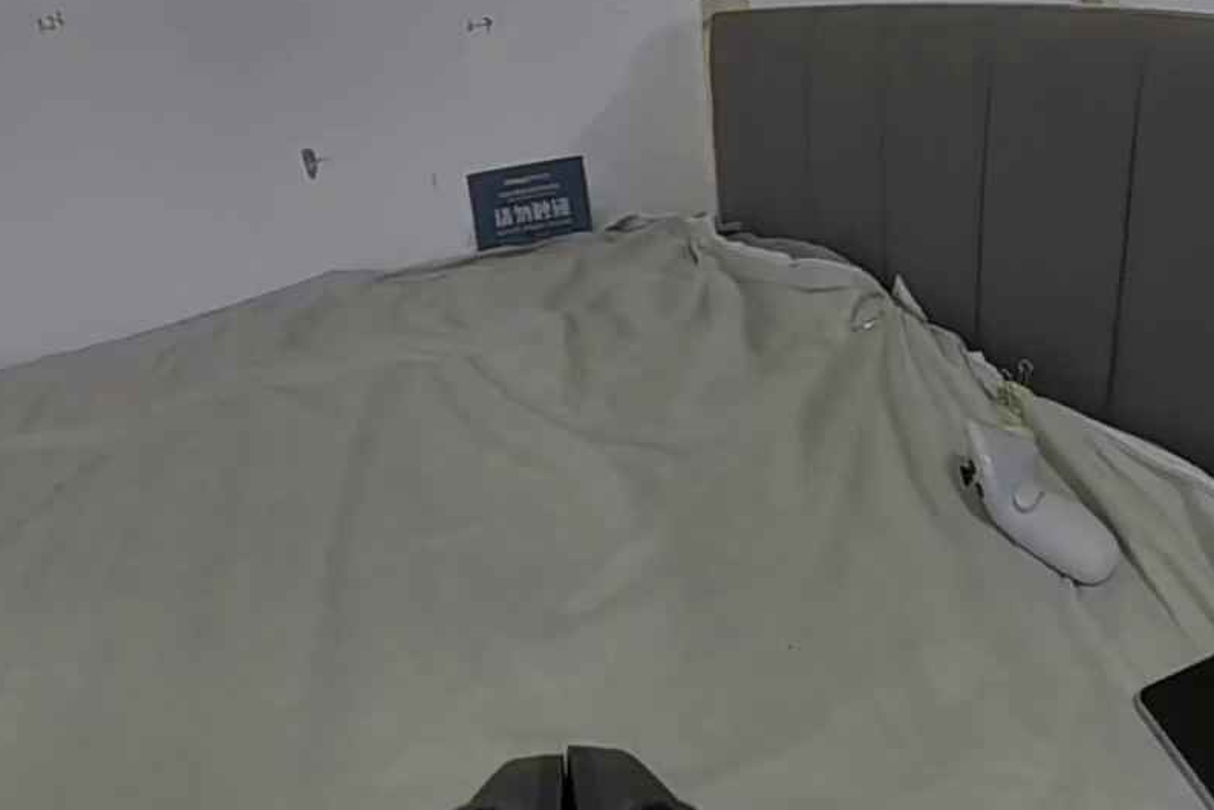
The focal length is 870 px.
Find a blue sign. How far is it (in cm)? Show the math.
Pixel: (524, 205)
Opposite edges: (473, 214), (586, 194)
Size in pixels = √((586 − 473)² + (214 − 194)²) = 115 px
True size ≈ 17.2 cm
Depth = focal length × true size / size in pixels = 870 × 17.2 / 115 = 130.1 cm
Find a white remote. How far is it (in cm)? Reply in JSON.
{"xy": [1024, 507], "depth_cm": 46.6}
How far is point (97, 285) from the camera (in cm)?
114.9
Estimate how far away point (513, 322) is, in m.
0.893
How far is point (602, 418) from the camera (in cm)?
67.2
